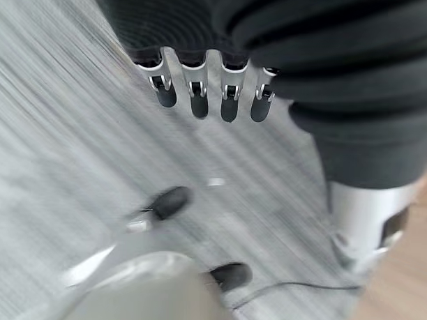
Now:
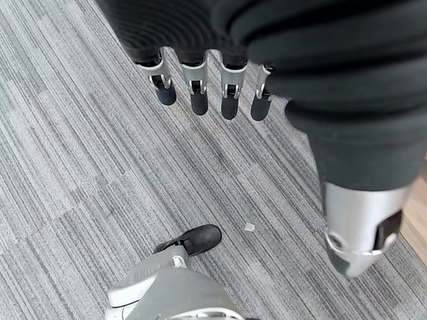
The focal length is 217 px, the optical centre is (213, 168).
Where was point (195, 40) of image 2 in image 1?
on the gripper
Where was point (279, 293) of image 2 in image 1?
[256, 236]
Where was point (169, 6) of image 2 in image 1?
on the gripper
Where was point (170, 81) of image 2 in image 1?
on the gripper
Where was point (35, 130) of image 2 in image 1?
out of view
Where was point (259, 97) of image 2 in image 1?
on the gripper
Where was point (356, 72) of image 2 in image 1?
on the gripper
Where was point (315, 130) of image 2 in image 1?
on the gripper
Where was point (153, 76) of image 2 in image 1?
on the gripper
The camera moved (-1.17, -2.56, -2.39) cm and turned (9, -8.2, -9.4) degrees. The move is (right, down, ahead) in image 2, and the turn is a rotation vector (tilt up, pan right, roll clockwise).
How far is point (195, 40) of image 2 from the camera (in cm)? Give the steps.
In image 1: it moves with the camera, so can't triangulate
Depth by eye ≈ 7.5 cm
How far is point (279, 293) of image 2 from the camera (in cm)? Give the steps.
In image 1: (256, 236)
Lens distortion: small
Corrected for the turn = (256, 236) rotated by (-9, 8.2, 9.4) degrees = (277, 289)
Parallax in y = 289 − 293 = -4 px, too small to triangulate
Depth by eye ≈ 57.2 cm
